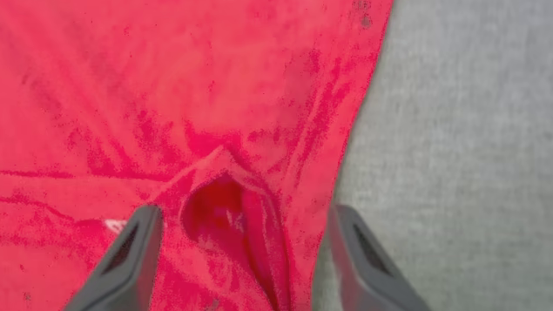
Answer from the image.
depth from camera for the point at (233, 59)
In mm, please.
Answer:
Somewhere near 177 mm.
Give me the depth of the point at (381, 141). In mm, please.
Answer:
The depth is 159 mm.
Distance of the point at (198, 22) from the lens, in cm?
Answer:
Looks like 18.6 cm.
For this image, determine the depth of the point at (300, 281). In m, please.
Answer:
Roughly 0.147 m.
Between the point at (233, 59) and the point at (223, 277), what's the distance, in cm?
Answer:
My estimate is 8.7 cm.
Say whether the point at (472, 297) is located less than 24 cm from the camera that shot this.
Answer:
yes
